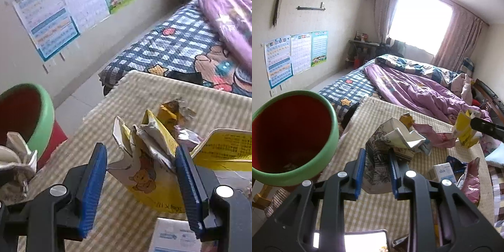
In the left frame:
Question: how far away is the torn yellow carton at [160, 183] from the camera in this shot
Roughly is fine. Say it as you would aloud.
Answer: Thirteen centimetres

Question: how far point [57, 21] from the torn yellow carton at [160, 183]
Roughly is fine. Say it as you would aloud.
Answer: One hundred seventy-one centimetres

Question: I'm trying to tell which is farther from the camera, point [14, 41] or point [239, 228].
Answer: Point [14, 41]

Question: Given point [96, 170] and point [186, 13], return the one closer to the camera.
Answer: Point [96, 170]

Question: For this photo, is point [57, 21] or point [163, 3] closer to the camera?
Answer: Point [57, 21]

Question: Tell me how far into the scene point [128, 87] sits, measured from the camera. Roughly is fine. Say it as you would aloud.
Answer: Forty-two centimetres

